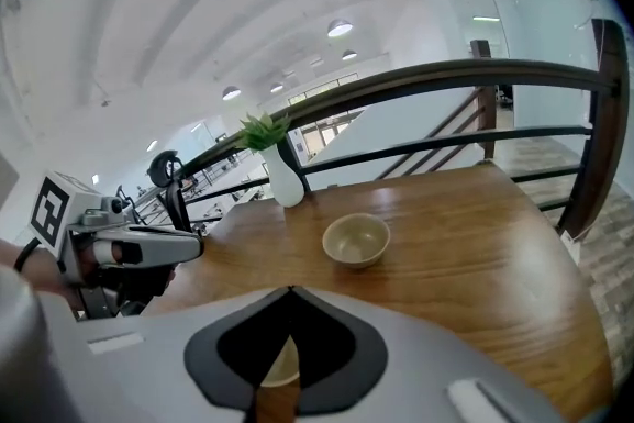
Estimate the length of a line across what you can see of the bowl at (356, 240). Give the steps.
True span ≈ 11.6 cm
Opposite edges: (335, 260), (378, 217)
Span in pixels = √((378 − 335)² + (260 − 217)²) = 61 px
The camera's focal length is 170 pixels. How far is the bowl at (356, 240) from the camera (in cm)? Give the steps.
Depth = focal length × true span ÷ span in pixels = 170 × 11.6 ÷ 61 = 32.3 cm
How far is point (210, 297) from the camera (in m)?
0.360
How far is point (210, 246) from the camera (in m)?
0.566
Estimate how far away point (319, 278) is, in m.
0.299
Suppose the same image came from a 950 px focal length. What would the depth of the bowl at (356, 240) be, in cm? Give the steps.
Depth = focal length × true span ÷ span in pixels = 950 × 11.6 ÷ 61 = 180.7 cm
